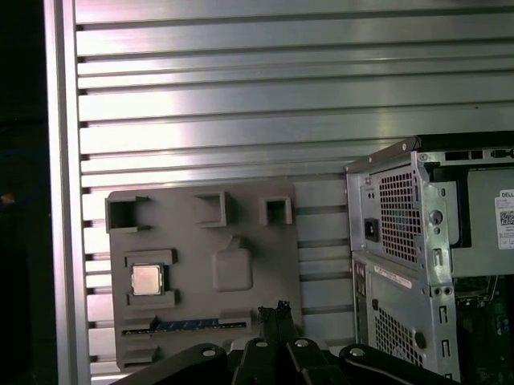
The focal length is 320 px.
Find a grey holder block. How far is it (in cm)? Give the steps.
Position in the image: (275, 208)
Edges: (259, 212), (291, 209)
Span in the image = √((291 - 259)² + (212 - 209)²) = 32 px
Actual span ≈ 3.4 cm
Depth = focal length × actual span / span in the image = 320 × 3.4 / 32 = 34.0 cm
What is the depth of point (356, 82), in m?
0.389
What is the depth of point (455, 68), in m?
0.393
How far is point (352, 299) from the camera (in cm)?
38.1
